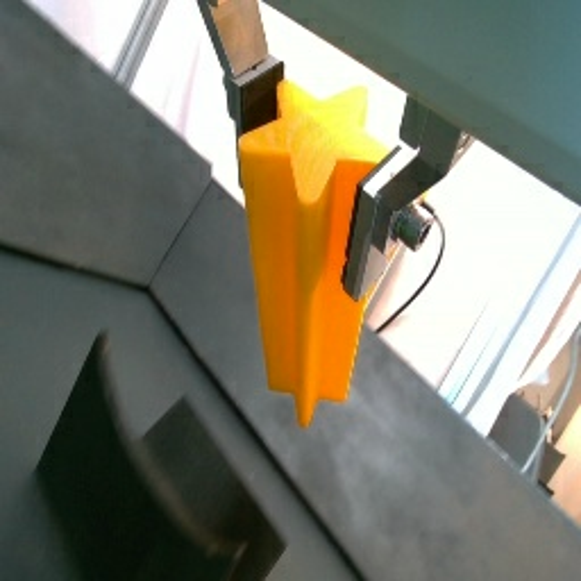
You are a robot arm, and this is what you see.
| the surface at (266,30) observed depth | 31.4 in |
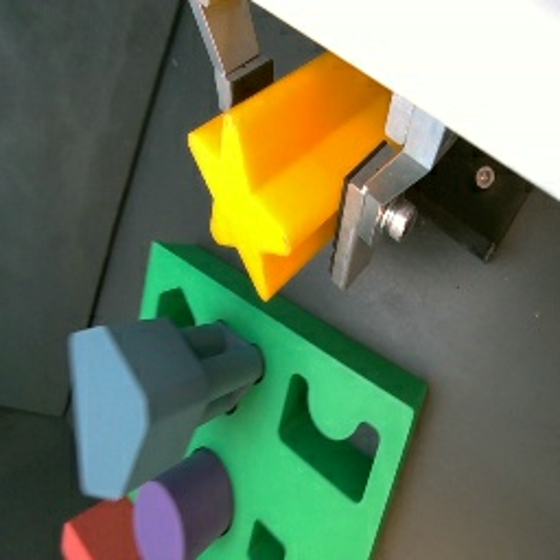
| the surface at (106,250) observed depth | 16.1 in |
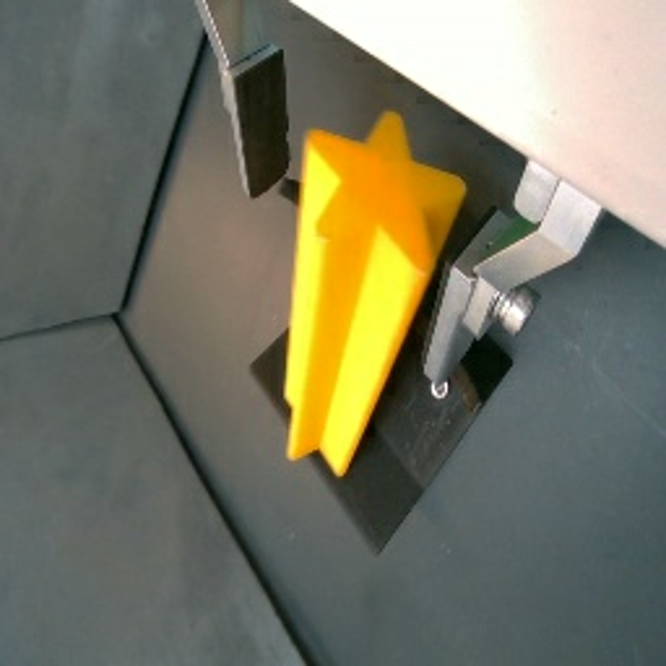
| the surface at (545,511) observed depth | 8.4 in |
